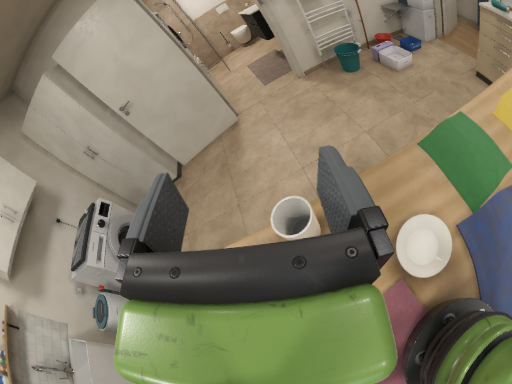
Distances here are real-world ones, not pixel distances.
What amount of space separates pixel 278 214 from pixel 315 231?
0.232 feet

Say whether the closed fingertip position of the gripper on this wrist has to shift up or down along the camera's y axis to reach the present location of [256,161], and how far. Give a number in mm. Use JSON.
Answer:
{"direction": "up", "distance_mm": 267}

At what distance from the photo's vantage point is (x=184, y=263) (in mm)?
66

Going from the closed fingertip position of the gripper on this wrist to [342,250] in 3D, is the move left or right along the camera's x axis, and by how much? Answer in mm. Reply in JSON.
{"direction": "right", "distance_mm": 35}

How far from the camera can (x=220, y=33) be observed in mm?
3412

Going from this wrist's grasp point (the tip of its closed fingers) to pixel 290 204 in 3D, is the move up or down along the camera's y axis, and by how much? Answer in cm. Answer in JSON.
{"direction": "down", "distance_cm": 2.9}

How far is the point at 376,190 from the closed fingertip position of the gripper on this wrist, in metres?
0.327

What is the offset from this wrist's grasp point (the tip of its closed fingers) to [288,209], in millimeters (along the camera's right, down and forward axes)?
(65, 38, 225)

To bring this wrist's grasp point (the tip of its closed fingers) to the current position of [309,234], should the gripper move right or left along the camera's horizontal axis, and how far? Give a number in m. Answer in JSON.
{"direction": "right", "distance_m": 0.093}

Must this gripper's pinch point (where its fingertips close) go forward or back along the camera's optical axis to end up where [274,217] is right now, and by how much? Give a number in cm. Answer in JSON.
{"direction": "forward", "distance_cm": 20.3}

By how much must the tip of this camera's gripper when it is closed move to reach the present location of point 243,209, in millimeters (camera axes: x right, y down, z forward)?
(-94, 149, 1498)

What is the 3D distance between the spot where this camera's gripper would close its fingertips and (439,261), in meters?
0.343

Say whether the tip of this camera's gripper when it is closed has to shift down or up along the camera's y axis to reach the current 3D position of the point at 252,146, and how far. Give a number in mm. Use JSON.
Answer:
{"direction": "up", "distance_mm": 434}

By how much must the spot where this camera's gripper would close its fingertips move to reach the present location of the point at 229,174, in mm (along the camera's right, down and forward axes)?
(-245, -159, 1769)

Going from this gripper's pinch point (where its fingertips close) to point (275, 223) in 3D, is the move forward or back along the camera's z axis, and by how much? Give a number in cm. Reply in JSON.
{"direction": "forward", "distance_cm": 20.1}

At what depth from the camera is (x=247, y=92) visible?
249.1 cm

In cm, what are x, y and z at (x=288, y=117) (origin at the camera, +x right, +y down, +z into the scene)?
(31.8, -73.0, 187.1)

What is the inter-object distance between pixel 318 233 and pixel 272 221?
0.315ft

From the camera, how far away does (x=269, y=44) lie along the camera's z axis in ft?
10.131

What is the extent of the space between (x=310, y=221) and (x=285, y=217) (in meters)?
0.076
